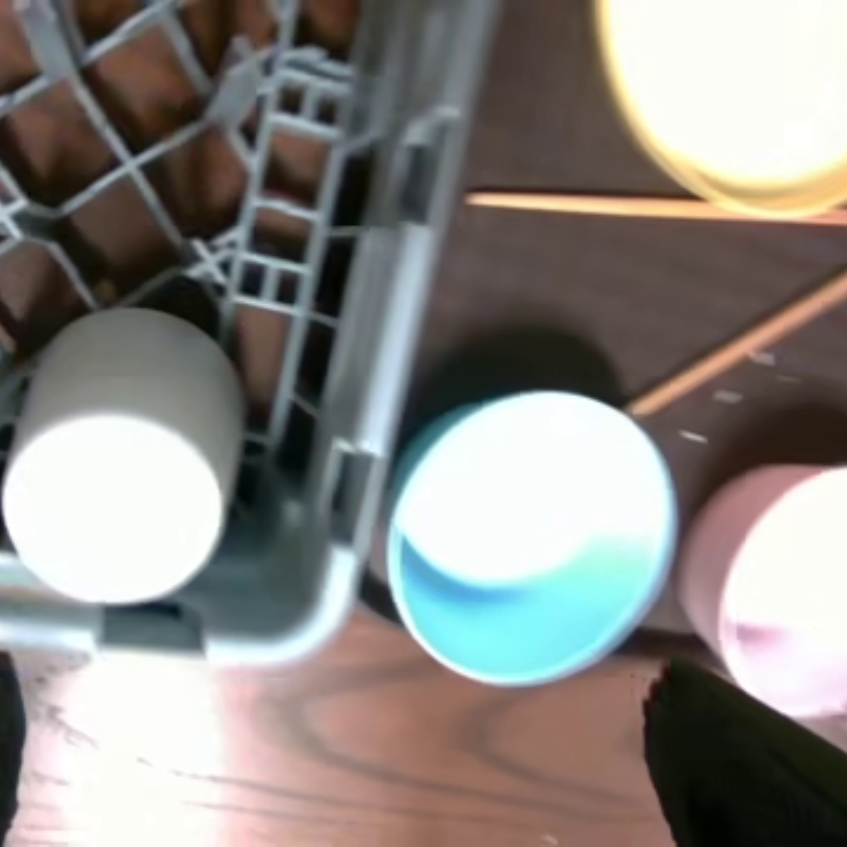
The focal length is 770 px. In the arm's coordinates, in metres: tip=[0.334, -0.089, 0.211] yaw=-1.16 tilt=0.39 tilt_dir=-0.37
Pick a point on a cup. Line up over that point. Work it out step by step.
Cup: pixel (121, 478)
Spot straight below the gripper: (216, 473)
Error right in the picture ≈ -0.025 m
Error up in the picture ≈ 0.000 m
Picture right, in the arm's axes = (cos(yaw), sin(yaw)) = (cos(-1.16), sin(-1.16)) = (0.399, -0.917)
Picture up, in the arm's axes = (-sin(yaw), cos(yaw)) = (0.917, 0.399)
Move = error right × picture right + error up × picture up = -0.025 × (0.399, -0.917) + 0.000 × (0.917, 0.399) = (-0.010, 0.023) m
Goal = tip + move = (0.334, -0.089) + (-0.010, 0.023) = (0.324, -0.066) m
Length of the move = √((-0.010)² + 0.023²) = 0.025 m
Lined up before moving (within 0.02 m)? 0.025 ≥ 0.02, so no
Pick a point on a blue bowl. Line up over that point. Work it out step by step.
Blue bowl: pixel (523, 612)
Spot straight below the gripper: (216, 473)
Error right in the picture ≈ 0.144 m
Error up in the picture ≈ -0.093 m
Picture right, in the arm's axes = (cos(yaw), sin(yaw)) = (cos(-1.16), sin(-1.16)) = (0.399, -0.917)
Picture up, in the arm's axes = (-sin(yaw), cos(yaw)) = (0.917, 0.399)
Move = error right × picture right + error up × picture up = 0.144 × (0.399, -0.917) + (-0.093) × (0.917, 0.399) = (-0.028, -0.169) m
Goal = tip + move = (0.334, -0.089) + (-0.028, -0.169) = (0.306, -0.258) m
Length of the move = √((-0.028)² + (-0.169)²) = 0.171 m
Lined up before moving (within 0.02 m)? 0.171 ≥ 0.02, so no
